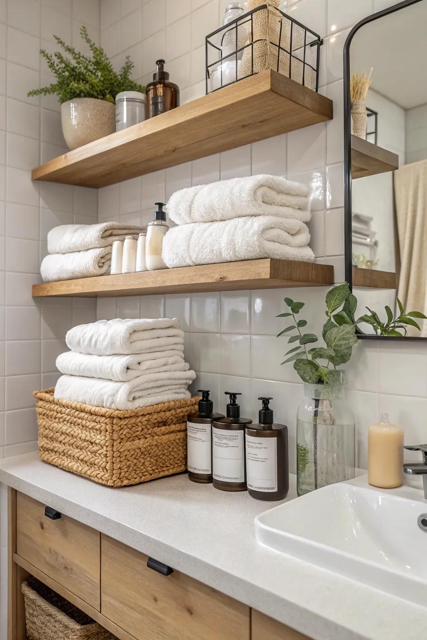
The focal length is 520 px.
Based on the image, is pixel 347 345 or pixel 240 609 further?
pixel 347 345

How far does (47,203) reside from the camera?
5.89 feet

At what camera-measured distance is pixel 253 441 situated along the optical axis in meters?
1.15

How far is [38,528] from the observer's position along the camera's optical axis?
137 cm

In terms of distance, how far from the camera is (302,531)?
96 cm

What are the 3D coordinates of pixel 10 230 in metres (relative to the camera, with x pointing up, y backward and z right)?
(0.29, -1.68, -0.66)

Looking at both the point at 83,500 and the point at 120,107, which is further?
the point at 120,107

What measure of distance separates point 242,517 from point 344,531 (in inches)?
7.8

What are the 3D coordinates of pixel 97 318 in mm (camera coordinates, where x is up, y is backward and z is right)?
(6, -1929, -431)

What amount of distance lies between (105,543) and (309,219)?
0.86 m

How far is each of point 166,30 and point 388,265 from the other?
112cm

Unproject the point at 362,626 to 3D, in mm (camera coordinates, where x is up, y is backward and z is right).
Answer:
(-386, -658, 187)

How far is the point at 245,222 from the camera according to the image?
3.52 feet

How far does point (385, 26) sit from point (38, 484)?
1356 millimetres

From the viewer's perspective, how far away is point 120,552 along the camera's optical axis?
3.52 feet

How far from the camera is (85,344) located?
142 centimetres

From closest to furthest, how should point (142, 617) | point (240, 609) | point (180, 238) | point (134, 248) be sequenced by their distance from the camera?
point (240, 609)
point (142, 617)
point (180, 238)
point (134, 248)

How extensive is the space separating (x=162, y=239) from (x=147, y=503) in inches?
25.7

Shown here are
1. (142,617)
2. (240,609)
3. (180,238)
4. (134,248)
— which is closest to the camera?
(240,609)

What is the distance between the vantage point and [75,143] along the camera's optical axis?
1.65 meters

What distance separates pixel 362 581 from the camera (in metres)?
0.74

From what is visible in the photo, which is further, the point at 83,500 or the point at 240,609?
the point at 83,500

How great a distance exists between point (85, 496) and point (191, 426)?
0.30 meters
